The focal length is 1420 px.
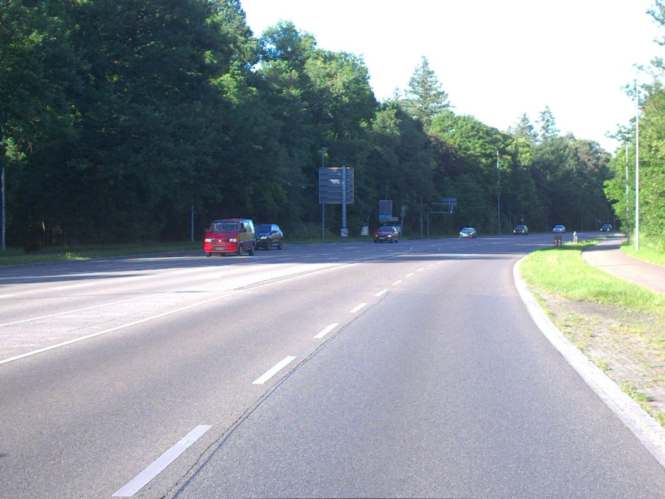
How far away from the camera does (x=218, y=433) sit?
11.0 metres

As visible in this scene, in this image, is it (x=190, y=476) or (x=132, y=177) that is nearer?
(x=190, y=476)

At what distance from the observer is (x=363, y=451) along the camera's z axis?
10.2 metres

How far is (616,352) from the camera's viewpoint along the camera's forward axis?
751 inches

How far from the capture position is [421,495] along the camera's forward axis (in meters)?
8.68

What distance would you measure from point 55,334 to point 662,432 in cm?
1139

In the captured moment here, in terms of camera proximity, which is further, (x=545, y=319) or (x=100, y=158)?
(x=100, y=158)

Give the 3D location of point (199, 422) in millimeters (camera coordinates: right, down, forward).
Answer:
(-1070, 1384, 11514)

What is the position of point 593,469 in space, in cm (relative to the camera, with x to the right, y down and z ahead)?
(174, 146, 949)

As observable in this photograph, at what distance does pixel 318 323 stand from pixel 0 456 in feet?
45.1

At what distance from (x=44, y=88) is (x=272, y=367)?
5031 centimetres

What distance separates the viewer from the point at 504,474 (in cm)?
928

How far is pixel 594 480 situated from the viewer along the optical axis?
9248 millimetres

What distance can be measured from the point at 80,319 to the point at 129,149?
53.1 meters

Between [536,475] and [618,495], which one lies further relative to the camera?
[536,475]

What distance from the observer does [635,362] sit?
17.6 metres

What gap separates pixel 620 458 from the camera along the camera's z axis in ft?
33.0

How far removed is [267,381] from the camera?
1468 centimetres

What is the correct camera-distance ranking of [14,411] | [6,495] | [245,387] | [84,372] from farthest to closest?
[84,372] → [245,387] → [14,411] → [6,495]

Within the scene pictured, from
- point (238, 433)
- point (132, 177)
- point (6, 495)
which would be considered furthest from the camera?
point (132, 177)

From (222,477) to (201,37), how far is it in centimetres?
7147

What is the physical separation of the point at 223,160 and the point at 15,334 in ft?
192

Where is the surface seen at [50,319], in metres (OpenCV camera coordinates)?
(-4.65, 1.16, 23.58)
